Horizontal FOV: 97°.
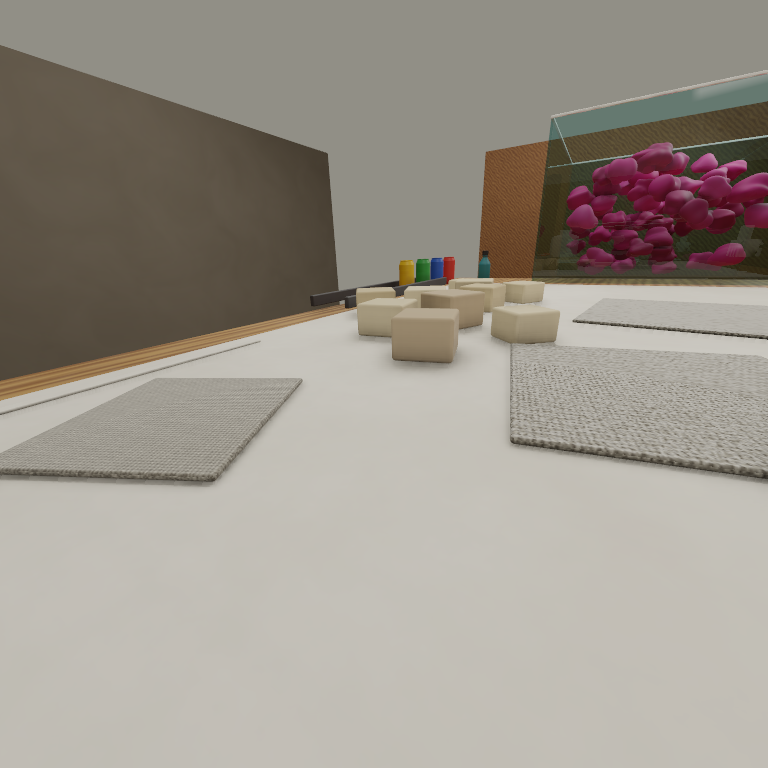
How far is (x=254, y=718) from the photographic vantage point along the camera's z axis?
10.5 centimetres

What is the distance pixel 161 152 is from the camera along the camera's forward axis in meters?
2.271

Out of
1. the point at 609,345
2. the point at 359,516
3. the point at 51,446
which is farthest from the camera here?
the point at 609,345

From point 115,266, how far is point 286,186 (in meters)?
1.711

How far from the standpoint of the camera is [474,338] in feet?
1.781

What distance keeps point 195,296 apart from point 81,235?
2.408ft

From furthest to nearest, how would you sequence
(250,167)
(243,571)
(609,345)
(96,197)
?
1. (250,167)
2. (96,197)
3. (609,345)
4. (243,571)

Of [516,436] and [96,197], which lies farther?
[96,197]

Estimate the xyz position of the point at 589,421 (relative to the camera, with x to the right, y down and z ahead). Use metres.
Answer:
(0.161, 0.029, 0.262)

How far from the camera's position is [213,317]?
2.774m

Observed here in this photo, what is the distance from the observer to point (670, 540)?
16.2 cm

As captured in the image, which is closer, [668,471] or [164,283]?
[668,471]

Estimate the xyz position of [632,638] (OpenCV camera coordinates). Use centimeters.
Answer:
(9.1, 9.3, 12.2)

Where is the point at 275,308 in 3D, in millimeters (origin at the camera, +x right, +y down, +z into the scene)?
(-1069, -744, 3300)

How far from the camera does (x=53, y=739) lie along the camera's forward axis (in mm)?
102

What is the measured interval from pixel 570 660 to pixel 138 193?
9.819ft

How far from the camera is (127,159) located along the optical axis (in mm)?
2121

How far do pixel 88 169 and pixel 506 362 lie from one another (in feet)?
8.995

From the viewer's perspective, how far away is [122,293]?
221.4 cm

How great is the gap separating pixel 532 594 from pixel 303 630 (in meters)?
0.094

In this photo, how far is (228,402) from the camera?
32.0 centimetres

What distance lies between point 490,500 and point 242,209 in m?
3.310

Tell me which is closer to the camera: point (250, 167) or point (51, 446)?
point (51, 446)
